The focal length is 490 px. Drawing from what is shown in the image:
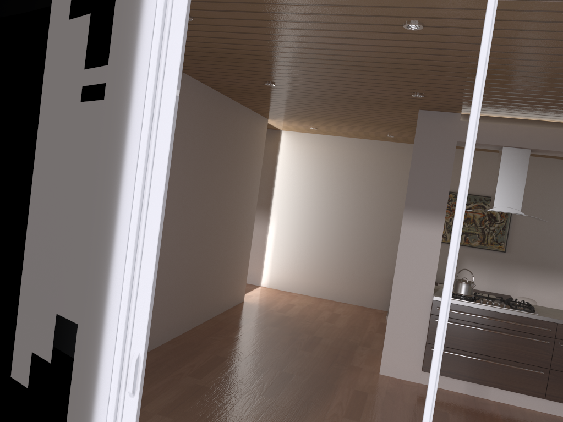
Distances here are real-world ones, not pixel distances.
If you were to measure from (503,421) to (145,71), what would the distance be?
164 inches

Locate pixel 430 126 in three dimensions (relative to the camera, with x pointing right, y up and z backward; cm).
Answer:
(147, 84, -482)

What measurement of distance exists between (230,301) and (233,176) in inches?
69.8

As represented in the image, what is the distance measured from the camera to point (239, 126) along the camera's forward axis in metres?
6.09

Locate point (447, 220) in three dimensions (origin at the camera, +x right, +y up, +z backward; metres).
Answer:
(2.57, -0.15, -7.55)

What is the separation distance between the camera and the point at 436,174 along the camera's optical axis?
4.81 metres

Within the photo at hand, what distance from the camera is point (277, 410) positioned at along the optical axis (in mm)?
3880

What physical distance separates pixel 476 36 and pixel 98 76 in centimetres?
194

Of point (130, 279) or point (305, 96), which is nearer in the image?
point (130, 279)

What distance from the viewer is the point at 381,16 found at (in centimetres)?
251

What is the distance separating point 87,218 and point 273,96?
11.9 ft

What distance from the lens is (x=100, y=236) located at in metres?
1.86

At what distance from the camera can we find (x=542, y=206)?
7.19 m

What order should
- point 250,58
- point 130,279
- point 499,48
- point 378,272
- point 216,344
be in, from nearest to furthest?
point 130,279, point 499,48, point 250,58, point 216,344, point 378,272

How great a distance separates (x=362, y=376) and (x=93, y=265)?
3.64 m

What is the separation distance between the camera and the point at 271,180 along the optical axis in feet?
27.4

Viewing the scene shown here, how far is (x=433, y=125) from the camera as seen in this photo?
4806 millimetres

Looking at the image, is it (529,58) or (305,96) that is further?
(305,96)

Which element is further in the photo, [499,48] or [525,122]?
[525,122]

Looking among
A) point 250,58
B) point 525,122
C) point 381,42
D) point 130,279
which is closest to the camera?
point 130,279

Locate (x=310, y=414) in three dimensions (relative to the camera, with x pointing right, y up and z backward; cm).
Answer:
(23, -162, -388)

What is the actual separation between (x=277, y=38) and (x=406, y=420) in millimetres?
3140

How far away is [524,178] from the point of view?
4.65 metres
